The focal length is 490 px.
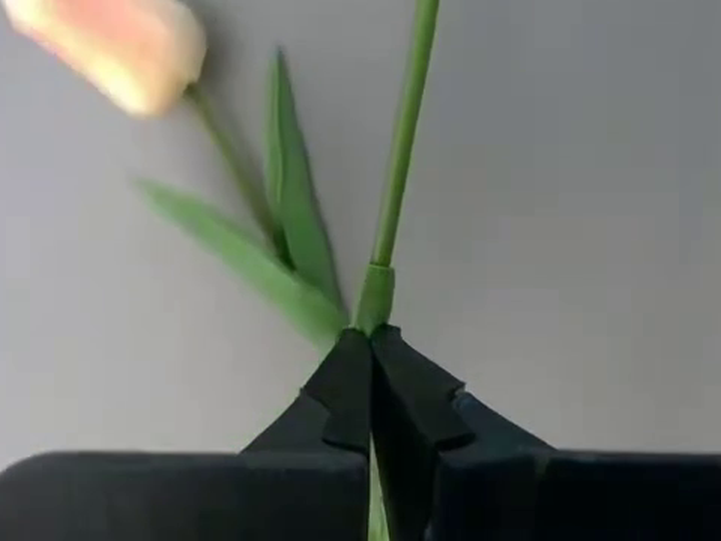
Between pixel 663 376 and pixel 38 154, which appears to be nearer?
pixel 38 154

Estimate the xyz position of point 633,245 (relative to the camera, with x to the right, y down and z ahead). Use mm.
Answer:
(89, -8, 167)

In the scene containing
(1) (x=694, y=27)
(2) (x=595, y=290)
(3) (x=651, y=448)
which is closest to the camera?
(1) (x=694, y=27)

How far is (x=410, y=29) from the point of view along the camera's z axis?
0.142m

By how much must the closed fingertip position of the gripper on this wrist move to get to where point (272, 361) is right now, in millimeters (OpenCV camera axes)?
(-35, 15, 74)

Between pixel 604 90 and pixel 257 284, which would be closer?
pixel 604 90

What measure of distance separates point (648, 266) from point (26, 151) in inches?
8.29

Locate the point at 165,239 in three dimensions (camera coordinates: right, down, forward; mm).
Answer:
(-68, -11, 164)

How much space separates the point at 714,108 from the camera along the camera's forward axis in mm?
151

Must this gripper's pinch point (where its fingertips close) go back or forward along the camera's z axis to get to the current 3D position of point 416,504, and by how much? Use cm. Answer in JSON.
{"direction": "back", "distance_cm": 3.8}

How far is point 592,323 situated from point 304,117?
122mm

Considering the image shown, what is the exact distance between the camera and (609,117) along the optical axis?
151mm

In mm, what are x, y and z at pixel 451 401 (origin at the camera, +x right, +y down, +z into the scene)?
(13, 19, 72)

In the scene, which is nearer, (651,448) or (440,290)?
(440,290)

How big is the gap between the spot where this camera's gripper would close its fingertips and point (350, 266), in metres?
0.063

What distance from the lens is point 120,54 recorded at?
129 mm

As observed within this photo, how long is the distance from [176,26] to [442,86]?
77mm

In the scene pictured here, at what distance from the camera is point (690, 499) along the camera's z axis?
36 mm

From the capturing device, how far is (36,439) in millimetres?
199

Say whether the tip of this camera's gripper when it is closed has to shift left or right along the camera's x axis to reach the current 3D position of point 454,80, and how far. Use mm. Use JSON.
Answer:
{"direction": "right", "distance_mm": 26}

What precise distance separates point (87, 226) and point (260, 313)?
0.068 m

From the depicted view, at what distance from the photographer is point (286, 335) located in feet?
0.591

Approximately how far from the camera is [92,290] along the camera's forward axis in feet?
0.564

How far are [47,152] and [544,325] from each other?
0.590ft

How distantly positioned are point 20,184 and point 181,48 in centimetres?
7.7

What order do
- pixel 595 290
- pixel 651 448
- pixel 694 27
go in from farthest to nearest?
pixel 651 448 > pixel 595 290 > pixel 694 27

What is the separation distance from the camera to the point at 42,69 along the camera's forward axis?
0.142 m
